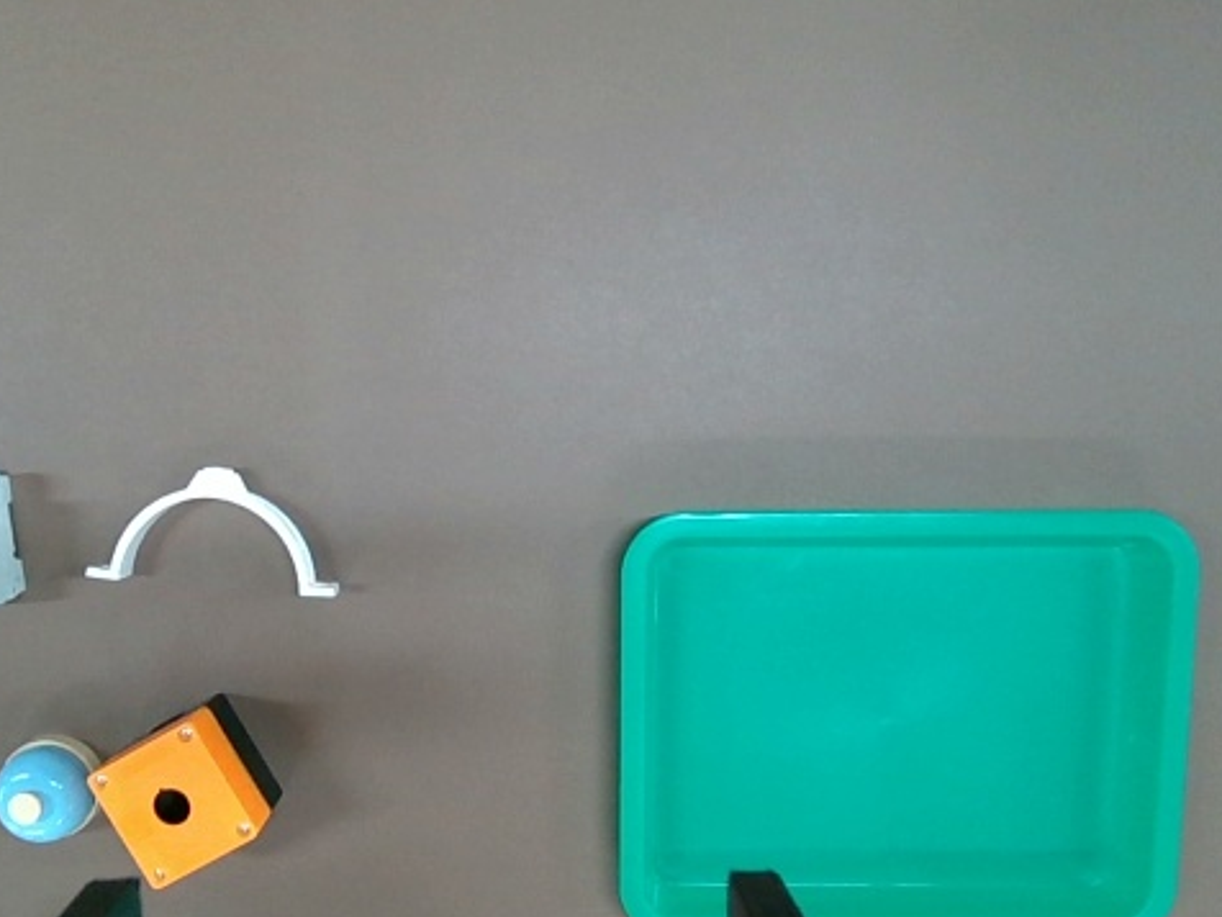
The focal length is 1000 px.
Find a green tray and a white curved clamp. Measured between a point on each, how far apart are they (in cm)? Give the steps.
Green tray: at (915, 712), depth ≈ 60.6 cm
White curved clamp: at (214, 481), depth ≈ 59.4 cm
Offset across the image ≈ 44.7 cm
Depth offset = 60.6 − 59.4 = 1.2 cm
Total distance = √(offset across the image² + depth offset²) = √(44.7² + 1.2²) = 44.7 cm
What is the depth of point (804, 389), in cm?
58.7
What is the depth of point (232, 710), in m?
0.619
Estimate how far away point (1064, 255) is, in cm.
57.2
